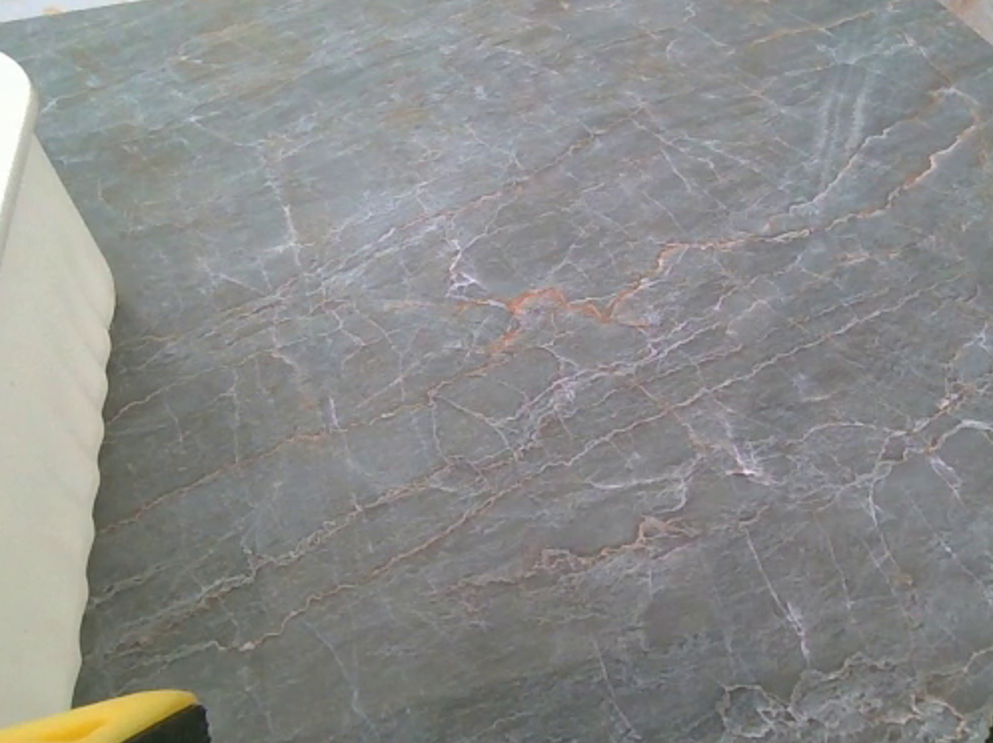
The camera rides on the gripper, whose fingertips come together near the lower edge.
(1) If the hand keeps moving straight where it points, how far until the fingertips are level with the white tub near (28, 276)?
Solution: Still 3.8 in.
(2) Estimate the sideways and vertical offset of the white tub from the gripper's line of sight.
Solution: Shift it 4.8 in to the left and 1.2 in up.
